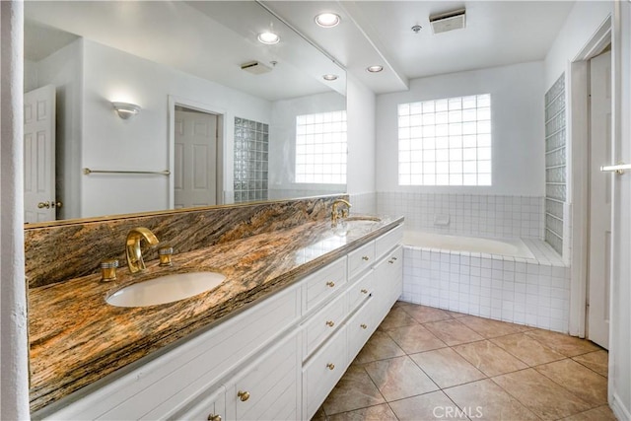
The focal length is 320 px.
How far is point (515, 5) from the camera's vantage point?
2234 millimetres

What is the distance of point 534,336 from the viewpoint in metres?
2.35

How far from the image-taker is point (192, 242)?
1457mm

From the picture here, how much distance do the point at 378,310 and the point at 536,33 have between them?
8.57 feet

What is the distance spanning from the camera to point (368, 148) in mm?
3812

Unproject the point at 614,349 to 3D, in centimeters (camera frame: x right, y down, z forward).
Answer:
(144, 67, 153)

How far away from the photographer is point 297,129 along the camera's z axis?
2.44 m

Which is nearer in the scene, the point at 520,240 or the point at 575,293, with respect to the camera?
the point at 575,293

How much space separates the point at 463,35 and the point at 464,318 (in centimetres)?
239

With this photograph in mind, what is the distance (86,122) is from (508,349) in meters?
2.69

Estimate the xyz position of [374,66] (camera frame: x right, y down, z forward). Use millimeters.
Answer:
(561, -1377, 3029)

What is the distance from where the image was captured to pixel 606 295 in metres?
2.14

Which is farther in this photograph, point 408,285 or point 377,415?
point 408,285

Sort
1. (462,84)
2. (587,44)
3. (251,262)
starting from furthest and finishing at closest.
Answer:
(462,84), (587,44), (251,262)

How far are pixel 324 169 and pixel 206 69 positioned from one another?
1.41m

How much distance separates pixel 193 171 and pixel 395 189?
2929 mm

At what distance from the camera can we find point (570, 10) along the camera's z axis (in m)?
2.27

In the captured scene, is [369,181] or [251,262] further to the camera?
[369,181]

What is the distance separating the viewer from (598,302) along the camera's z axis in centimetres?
217

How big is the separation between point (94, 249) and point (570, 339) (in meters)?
2.98

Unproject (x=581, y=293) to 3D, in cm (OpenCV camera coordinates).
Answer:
(191, 59, 228)

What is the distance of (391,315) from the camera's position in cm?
272

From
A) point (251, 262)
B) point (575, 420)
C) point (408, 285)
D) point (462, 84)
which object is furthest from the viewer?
point (462, 84)
